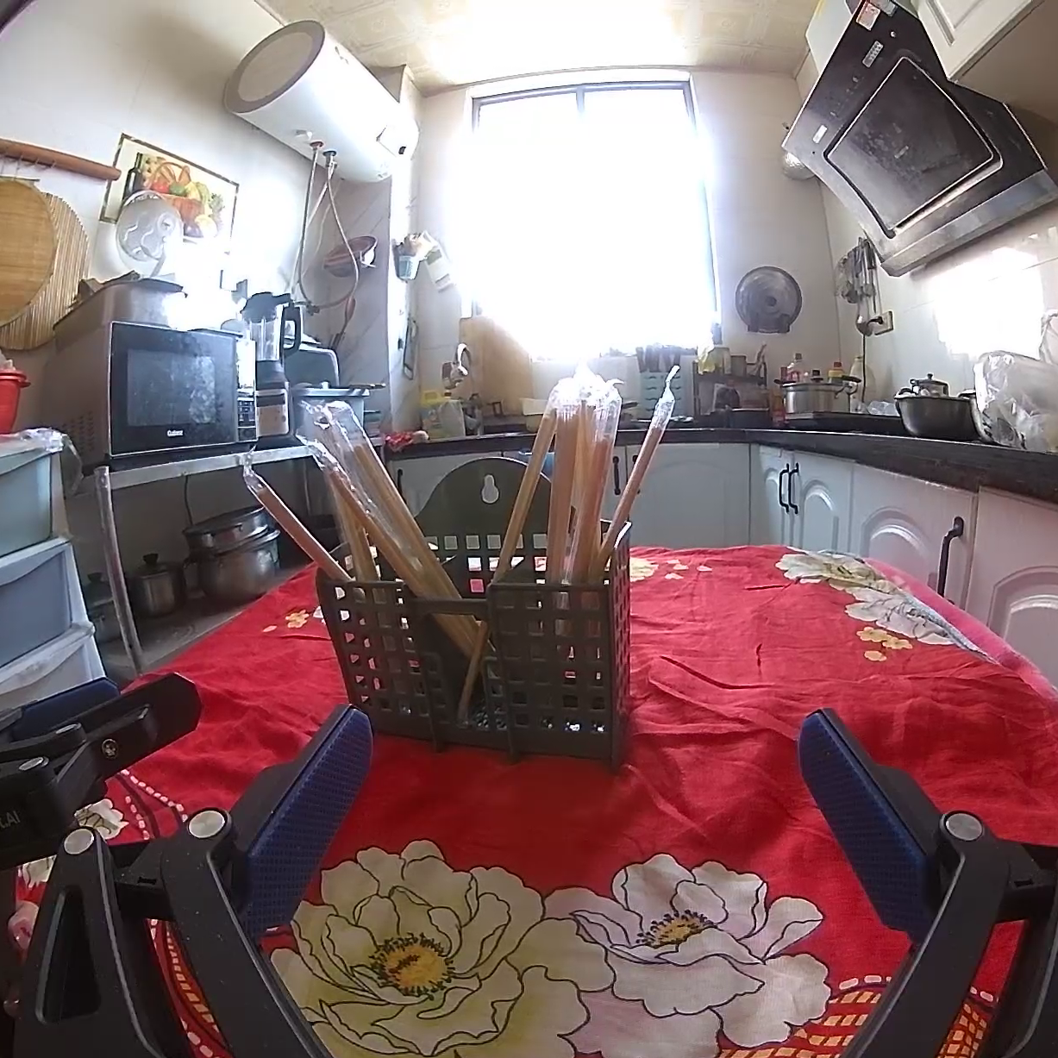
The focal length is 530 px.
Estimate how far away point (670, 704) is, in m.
0.318
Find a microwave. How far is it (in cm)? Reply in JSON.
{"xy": [160, 403], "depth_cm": 76.4}
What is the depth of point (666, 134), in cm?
195.3
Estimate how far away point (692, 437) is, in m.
1.678
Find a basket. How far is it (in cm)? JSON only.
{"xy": [554, 675], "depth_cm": 27.2}
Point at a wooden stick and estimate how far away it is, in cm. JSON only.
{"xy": [505, 558], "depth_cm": 28.5}
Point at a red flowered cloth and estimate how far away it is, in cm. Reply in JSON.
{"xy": [539, 940], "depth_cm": 16.4}
